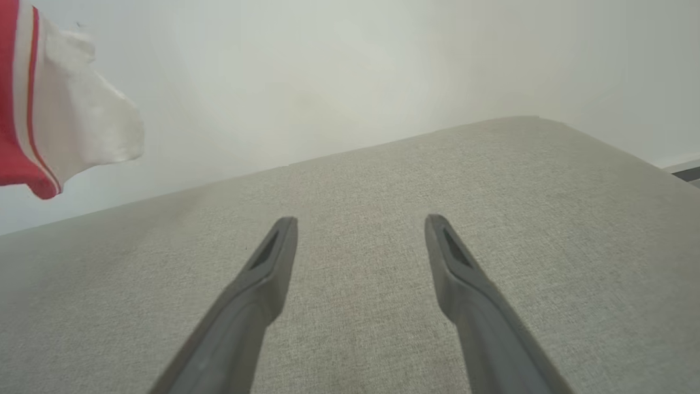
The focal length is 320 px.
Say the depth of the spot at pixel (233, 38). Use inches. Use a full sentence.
The camera is separated from the spot at pixel (233, 38) by 20.8 inches.

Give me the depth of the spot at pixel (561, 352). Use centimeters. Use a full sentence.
Measured from the camera, the spot at pixel (561, 352) is 15.3 centimeters away.

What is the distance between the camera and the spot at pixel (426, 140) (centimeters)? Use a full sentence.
Looking through the camera, the spot at pixel (426, 140) is about 43.6 centimeters away.

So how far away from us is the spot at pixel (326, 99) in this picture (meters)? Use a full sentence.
The z-distance from the camera to the spot at pixel (326, 99) is 0.576 meters.

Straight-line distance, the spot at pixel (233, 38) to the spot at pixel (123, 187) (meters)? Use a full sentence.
Measured point to point, the spot at pixel (233, 38) and the spot at pixel (123, 187) are 0.351 meters apart.

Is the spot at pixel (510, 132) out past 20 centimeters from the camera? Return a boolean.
True

